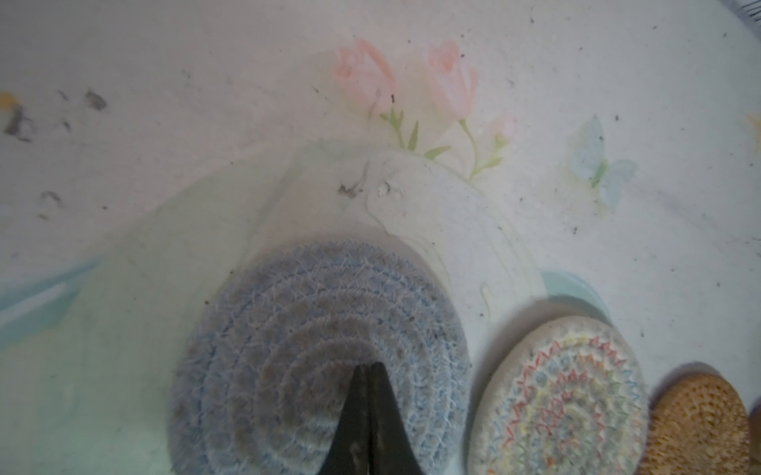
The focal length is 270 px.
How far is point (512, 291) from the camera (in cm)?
12.3
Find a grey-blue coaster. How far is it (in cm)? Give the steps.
Position in the image: (337, 305)
Endpoints: (182, 358), (468, 358)
Size in pixels = 468 - 182 = 286 px
Physical size ≈ 10.8 cm
Depth = focal length · physical size / size in pixels = 270 · 10.8 / 286 = 10.2 cm
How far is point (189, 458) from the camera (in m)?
0.09
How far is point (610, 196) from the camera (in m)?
0.14
